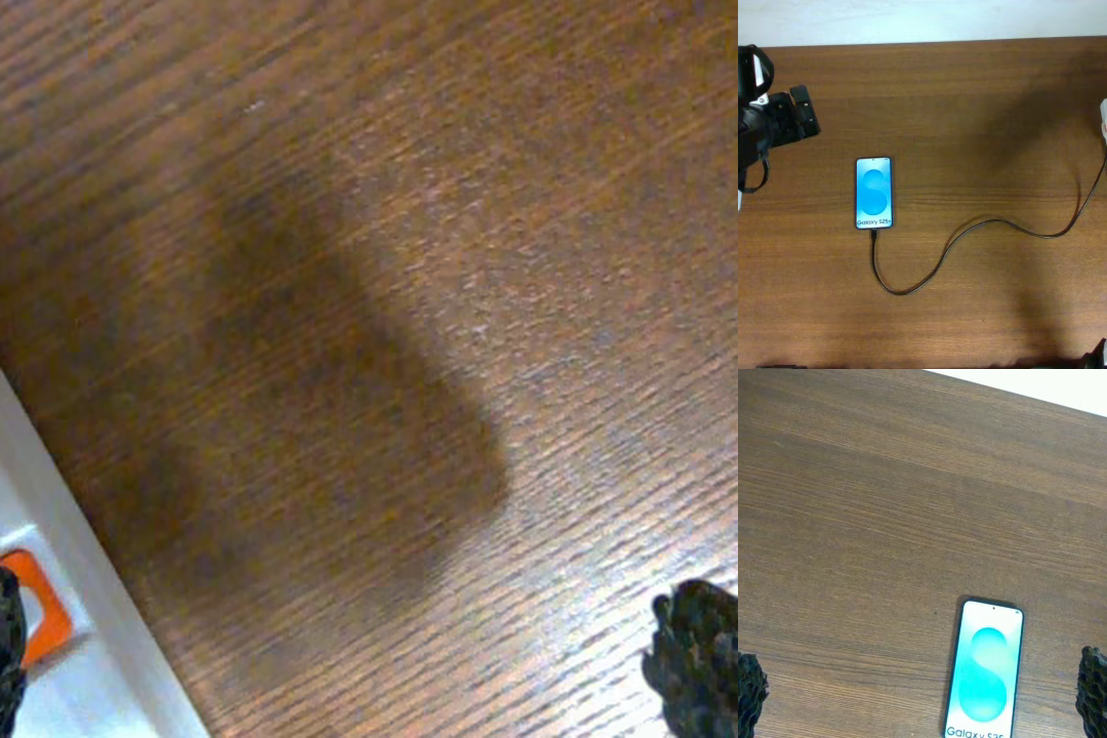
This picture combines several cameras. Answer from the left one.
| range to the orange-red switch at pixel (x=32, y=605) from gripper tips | 5cm |
